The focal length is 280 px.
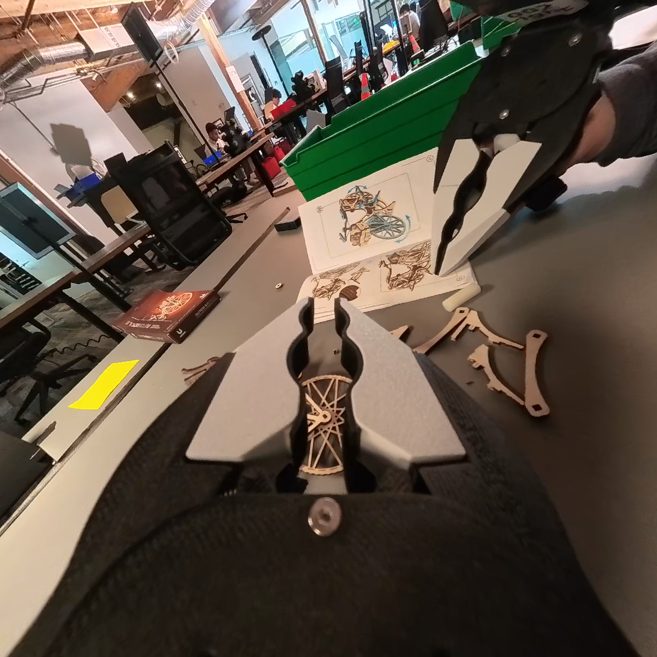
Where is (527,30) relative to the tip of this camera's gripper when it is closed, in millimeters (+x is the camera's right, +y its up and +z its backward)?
(127, 175, -24)

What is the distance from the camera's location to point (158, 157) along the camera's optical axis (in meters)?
1.704

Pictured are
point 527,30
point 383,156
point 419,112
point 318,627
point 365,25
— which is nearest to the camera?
point 318,627

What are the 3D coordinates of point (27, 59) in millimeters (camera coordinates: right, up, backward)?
(-4057, 3627, -3720)

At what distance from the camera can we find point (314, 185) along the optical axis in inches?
17.32

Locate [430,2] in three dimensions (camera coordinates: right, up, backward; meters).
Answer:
(1.085, 3.469, -2.937)

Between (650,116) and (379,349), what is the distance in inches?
10.59

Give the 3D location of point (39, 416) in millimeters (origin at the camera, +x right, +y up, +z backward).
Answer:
(-2279, -692, -2174)

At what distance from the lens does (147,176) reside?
1.684 metres

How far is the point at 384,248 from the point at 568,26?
0.607 feet

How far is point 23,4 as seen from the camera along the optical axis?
3.272 meters

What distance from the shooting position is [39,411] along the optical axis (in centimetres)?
223.5

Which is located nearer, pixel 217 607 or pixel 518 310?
pixel 217 607

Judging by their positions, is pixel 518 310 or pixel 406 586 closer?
pixel 406 586

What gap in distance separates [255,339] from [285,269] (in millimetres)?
310

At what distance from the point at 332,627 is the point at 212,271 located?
1.861 feet

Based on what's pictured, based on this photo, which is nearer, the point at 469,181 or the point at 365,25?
the point at 469,181

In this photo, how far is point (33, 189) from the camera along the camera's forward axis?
3550mm

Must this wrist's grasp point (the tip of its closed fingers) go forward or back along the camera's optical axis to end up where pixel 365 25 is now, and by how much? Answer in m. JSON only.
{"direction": "forward", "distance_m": 1.224}

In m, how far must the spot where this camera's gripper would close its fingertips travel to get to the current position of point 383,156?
0.333

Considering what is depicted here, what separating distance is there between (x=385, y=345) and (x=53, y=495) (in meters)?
0.364

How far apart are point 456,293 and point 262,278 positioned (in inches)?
11.02

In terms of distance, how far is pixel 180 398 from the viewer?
0.257 feet

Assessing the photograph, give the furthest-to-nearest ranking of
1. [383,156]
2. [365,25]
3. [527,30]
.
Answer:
[365,25] > [383,156] > [527,30]

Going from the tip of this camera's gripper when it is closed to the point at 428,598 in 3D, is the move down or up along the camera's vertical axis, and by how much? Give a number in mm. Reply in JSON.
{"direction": "down", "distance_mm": 55}

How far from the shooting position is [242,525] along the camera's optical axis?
0.160ft

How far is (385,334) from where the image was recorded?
106 millimetres
